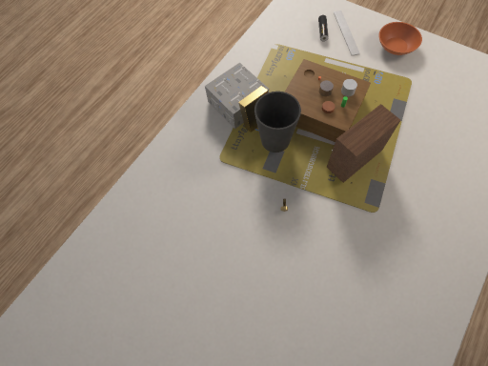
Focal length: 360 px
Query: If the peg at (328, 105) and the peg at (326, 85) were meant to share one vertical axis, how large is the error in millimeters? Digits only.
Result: 45
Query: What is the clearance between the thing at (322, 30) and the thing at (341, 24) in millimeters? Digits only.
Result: 29
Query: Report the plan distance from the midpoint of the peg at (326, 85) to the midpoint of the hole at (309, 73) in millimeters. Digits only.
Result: 59
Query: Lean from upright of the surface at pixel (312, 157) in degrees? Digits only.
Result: 90
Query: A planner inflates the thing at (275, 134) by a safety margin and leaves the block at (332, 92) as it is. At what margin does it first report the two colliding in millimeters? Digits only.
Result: 15
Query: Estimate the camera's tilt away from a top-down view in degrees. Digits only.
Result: 25
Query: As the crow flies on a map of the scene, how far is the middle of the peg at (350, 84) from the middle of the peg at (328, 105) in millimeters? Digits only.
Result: 64
